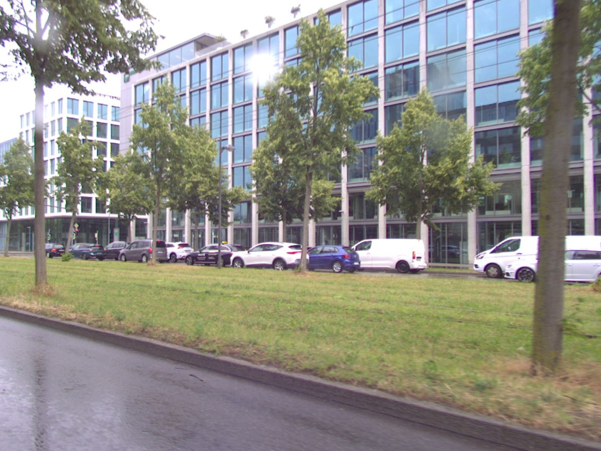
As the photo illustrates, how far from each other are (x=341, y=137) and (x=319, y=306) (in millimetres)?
11100

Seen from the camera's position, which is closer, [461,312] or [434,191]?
[461,312]

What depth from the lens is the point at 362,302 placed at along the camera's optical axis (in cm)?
1092

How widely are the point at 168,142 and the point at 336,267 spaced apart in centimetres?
1097

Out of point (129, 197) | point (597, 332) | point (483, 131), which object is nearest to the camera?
point (597, 332)

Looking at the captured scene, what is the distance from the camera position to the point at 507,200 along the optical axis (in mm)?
47967

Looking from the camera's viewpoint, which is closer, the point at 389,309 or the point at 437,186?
the point at 389,309

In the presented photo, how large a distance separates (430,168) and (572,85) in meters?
24.2

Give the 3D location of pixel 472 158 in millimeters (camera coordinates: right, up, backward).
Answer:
(9739, 3748, -27910)

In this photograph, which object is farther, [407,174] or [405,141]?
[407,174]

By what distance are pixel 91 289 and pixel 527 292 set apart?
41.8 feet

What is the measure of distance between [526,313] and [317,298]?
447cm

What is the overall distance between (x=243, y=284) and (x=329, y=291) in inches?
140

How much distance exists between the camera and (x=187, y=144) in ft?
76.7

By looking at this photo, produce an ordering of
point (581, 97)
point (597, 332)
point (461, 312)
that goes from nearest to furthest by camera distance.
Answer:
1. point (581, 97)
2. point (597, 332)
3. point (461, 312)

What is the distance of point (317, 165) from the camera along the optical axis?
19.1 m

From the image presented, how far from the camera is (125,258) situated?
34.1 meters

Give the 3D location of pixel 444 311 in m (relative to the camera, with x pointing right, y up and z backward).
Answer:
(2.77, -1.63, -9.34)

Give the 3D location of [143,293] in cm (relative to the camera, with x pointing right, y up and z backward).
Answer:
(-421, -176, -1184)

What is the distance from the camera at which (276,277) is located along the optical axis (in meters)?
19.5

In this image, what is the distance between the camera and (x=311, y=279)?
1873cm

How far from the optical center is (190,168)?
23.7 meters

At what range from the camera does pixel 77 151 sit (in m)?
29.9
